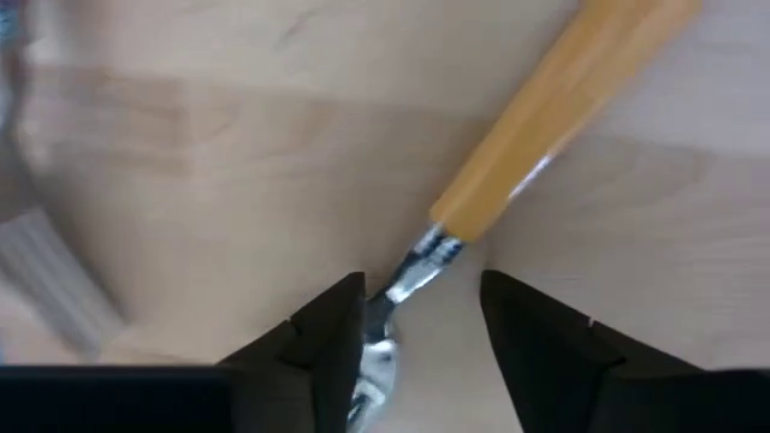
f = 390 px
**Question:** how to center the jaws on the yellow handle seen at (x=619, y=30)? left or right, up or down, how much
In cm, please. A rough figure will do. Format: JSON Positive means right and up.
**Answer:** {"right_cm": 4, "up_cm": 6}

